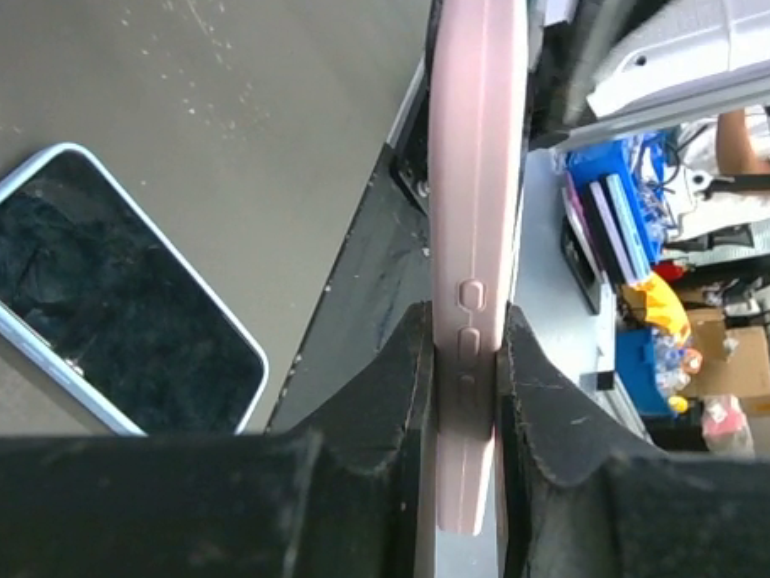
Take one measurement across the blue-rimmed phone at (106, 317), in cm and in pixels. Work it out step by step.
True size ≈ 7.7 cm
Endpoints: (45, 372), (179, 253)
Size in the image = sqrt((179 - 45)^2 + (372 - 253)^2) = 179 px
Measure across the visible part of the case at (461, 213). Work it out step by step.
True size ≈ 1.2 cm
Endpoints: (430, 212), (517, 217)
Size in the image = sqrt((517 - 430)^2 + (217 - 212)^2) = 87 px
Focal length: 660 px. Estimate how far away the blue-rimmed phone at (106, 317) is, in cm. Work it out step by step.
Distance from the camera = focal length * true size / size in the image = 660 * 7.7 / 179 = 28.4 cm
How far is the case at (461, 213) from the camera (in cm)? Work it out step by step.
Distance from the camera = focal length * true size / size in the image = 660 * 1.2 / 87 = 9.1 cm
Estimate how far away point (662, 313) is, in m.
3.036
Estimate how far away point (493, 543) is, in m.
0.548
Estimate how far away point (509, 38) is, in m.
0.084
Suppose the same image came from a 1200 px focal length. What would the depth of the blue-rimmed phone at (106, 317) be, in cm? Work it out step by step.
Distance from the camera = focal length * true size / size in the image = 1200 * 7.7 / 179 = 51.6 cm
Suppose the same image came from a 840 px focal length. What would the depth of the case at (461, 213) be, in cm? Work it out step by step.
Distance from the camera = focal length * true size / size in the image = 840 * 1.2 / 87 = 11.6 cm
